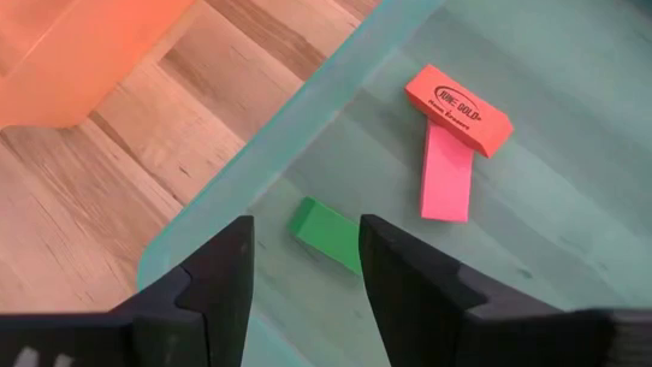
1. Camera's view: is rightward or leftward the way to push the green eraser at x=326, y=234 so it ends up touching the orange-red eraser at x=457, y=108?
rightward
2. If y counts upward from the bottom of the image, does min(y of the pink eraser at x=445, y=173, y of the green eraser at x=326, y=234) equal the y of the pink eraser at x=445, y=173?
no
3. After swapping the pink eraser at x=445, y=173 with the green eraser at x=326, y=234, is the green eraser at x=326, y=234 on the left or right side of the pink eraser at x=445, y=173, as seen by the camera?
right
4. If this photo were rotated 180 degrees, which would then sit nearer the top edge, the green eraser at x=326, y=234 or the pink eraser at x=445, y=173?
the green eraser
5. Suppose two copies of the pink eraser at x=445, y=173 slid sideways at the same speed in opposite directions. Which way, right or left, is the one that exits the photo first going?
right
